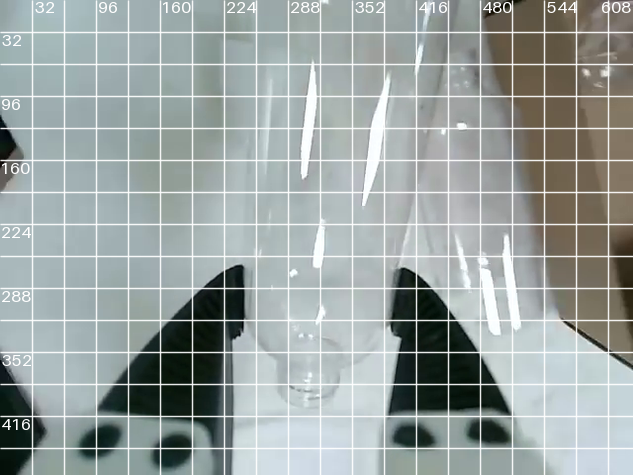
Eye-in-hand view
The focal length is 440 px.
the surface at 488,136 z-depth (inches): 7.7
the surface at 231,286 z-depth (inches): 5.0
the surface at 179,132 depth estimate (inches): 7.2
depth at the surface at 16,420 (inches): 7.9
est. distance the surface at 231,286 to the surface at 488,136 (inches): 5.2
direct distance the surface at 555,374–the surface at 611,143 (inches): 4.7
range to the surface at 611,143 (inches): 8.5
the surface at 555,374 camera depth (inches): 9.3
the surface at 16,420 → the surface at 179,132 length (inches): 5.9
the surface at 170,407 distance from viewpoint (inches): 3.3
